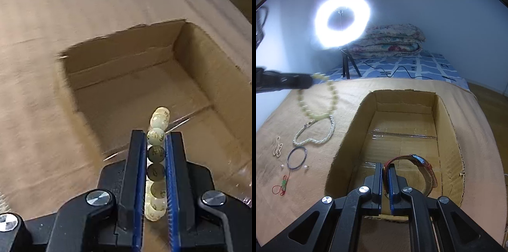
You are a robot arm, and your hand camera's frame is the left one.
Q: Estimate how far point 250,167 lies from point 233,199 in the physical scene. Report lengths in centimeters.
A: 24.8
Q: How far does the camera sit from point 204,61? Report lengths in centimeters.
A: 32.9
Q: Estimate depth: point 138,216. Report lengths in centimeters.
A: 8.5
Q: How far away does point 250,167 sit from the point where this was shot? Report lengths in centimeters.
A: 30.6
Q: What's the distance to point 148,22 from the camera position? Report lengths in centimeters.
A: 39.7
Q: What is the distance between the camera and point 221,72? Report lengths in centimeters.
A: 31.5
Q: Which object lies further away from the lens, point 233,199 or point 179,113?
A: point 179,113
